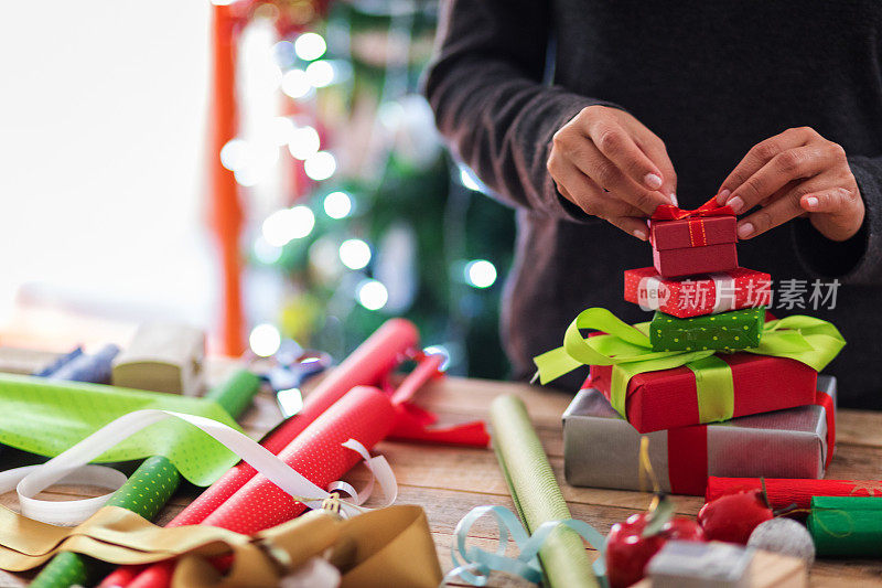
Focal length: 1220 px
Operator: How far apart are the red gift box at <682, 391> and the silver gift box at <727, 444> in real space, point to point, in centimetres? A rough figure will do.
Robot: 5 cm
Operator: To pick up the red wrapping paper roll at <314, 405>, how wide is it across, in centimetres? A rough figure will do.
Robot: 5 cm
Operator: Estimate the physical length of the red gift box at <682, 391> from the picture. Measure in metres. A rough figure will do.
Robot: 0.15 m
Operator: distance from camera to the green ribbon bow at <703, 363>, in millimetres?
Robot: 830 mm
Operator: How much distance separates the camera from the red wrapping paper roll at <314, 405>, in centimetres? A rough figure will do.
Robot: 95 cm
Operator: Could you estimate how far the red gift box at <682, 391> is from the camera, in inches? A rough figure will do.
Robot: 32 in
